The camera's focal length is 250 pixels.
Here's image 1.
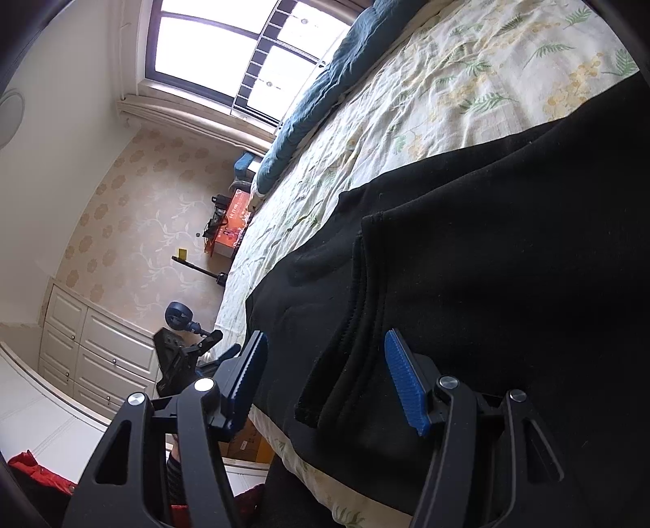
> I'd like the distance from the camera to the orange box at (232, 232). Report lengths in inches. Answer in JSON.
{"value_in": 76.4}
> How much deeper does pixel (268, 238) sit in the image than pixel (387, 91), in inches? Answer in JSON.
{"value_in": 13.0}
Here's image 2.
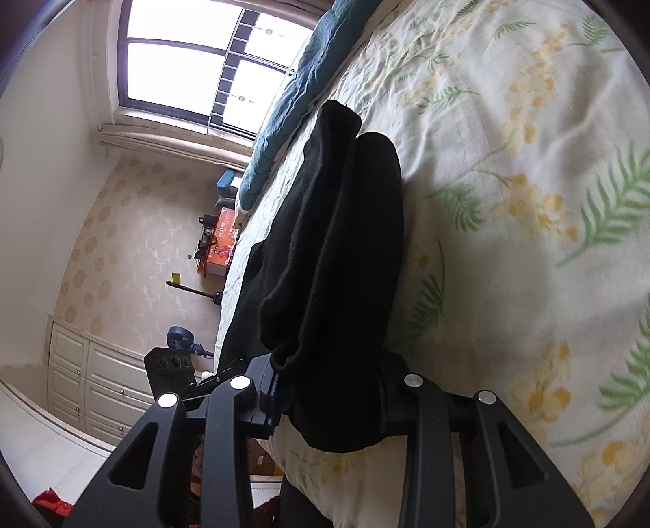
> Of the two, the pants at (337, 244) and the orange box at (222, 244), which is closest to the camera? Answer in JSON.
{"value": "pants"}
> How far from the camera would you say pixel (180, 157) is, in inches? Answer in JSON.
{"value_in": 76.5}
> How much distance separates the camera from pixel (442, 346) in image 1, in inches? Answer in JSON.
{"value_in": 4.2}
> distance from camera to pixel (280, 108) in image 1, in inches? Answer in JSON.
{"value_in": 69.0}
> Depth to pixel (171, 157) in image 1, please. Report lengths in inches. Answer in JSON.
{"value_in": 80.1}
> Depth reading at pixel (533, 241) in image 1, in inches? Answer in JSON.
{"value_in": 3.1}
